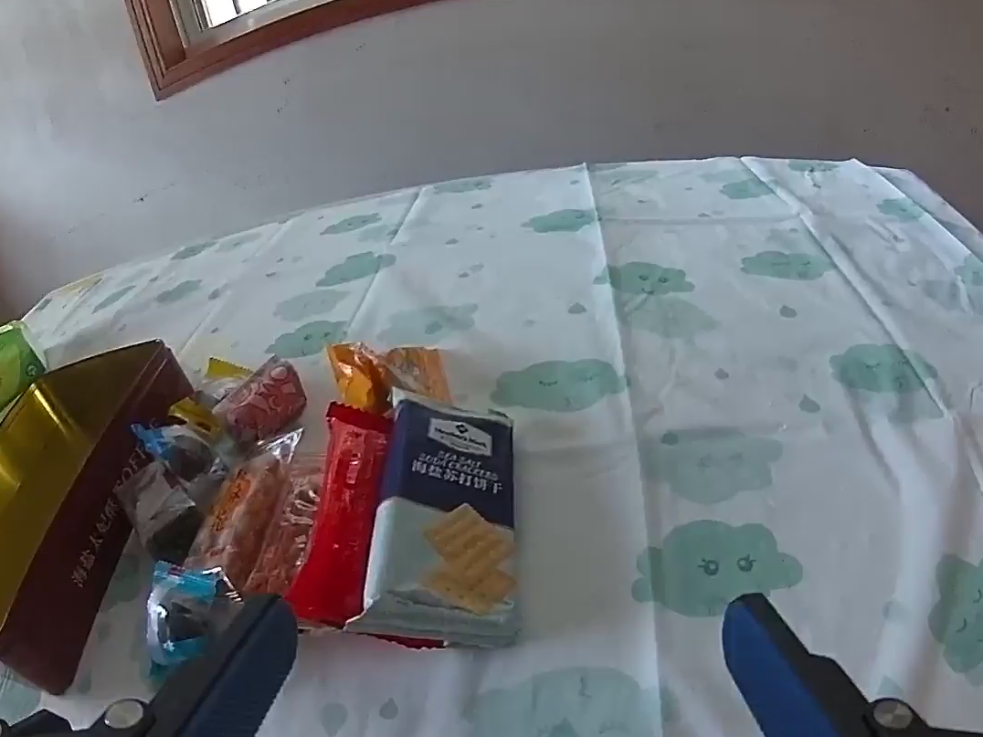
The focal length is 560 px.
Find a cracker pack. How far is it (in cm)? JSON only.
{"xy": [443, 547], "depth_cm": 20.6}
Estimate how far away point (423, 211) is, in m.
0.517
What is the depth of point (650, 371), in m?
0.295
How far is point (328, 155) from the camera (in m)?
1.165
